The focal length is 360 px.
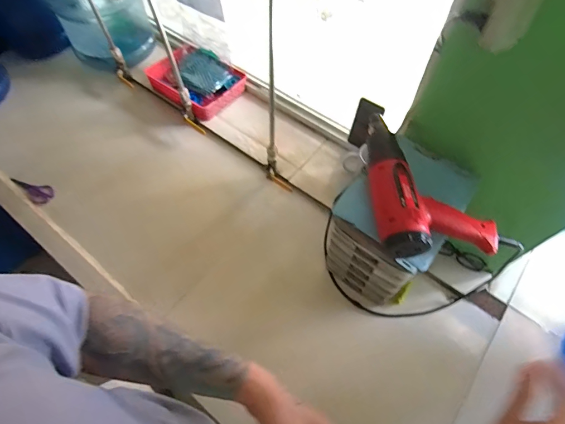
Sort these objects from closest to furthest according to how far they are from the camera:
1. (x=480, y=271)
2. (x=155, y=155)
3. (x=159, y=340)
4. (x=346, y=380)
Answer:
(x=159, y=340)
(x=346, y=380)
(x=480, y=271)
(x=155, y=155)

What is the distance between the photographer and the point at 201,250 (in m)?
0.893

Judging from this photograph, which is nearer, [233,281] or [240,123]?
[233,281]

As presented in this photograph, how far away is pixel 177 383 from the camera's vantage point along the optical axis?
15.55 inches

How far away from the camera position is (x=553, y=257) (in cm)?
93.2

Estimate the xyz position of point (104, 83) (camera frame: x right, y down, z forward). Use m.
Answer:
(-0.539, -0.389, 1.074)

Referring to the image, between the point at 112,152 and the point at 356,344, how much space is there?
78.1 centimetres

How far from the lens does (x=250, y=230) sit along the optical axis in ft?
2.980

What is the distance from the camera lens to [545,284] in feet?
3.066

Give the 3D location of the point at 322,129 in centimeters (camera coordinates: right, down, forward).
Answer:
(11.4, -24.1, 102.7)

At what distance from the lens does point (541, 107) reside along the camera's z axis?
0.530m

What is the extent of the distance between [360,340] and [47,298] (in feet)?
2.019

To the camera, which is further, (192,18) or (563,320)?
(192,18)

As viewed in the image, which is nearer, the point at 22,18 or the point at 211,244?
the point at 211,244

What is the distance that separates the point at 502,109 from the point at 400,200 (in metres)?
0.234

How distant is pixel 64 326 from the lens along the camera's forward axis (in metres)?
0.339

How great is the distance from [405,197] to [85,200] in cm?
78.2

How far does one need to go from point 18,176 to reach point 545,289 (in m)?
1.391

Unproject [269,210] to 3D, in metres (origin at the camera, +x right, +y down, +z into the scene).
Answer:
(-0.034, -0.004, 0.929)

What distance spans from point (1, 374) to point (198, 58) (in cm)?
105.1

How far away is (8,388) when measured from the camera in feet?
0.731

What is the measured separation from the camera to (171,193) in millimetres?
939

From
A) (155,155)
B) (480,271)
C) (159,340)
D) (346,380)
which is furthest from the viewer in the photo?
(155,155)
